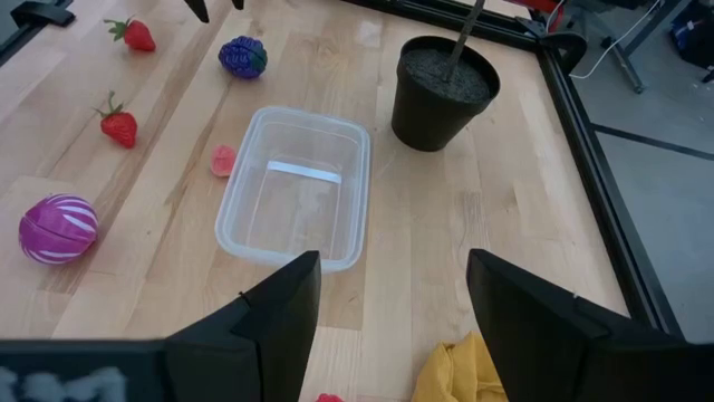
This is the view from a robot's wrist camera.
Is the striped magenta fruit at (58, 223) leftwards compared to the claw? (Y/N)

Y

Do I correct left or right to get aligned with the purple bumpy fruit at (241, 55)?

Left for the purple bumpy fruit at (241, 55).

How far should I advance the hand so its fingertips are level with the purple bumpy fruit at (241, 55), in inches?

Estimated 14.6 in.

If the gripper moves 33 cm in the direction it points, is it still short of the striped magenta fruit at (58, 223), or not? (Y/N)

N

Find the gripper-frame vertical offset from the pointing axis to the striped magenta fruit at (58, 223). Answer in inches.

Go 2.1 in down.

